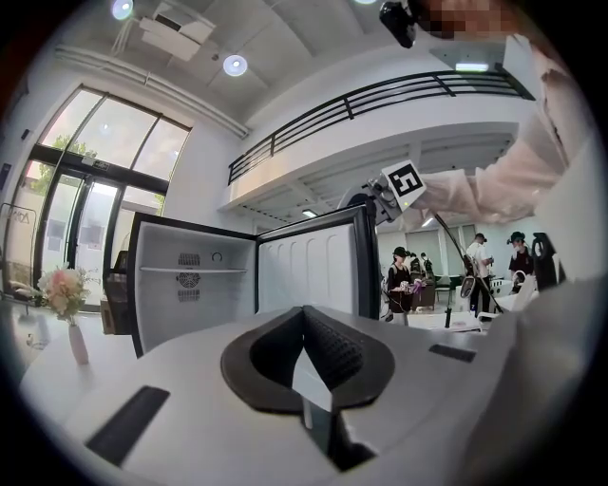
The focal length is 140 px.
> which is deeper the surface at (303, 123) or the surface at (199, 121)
the surface at (199, 121)
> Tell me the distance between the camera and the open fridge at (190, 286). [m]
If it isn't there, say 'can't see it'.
approx. 0.48 meters
